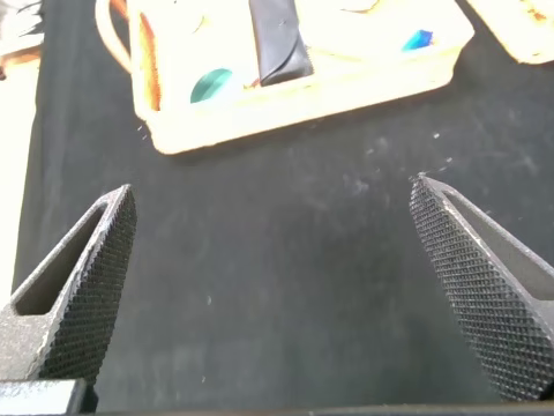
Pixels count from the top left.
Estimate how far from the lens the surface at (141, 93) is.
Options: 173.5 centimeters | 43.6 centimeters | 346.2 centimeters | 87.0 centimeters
43.6 centimeters
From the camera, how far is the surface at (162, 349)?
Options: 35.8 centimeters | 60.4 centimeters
35.8 centimeters
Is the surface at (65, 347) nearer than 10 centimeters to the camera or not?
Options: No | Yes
Yes
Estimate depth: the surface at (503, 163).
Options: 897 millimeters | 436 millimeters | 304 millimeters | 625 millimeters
436 millimeters
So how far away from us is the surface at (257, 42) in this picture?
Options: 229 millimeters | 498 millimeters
498 millimeters
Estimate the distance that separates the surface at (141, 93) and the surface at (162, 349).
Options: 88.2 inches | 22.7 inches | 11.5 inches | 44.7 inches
11.5 inches
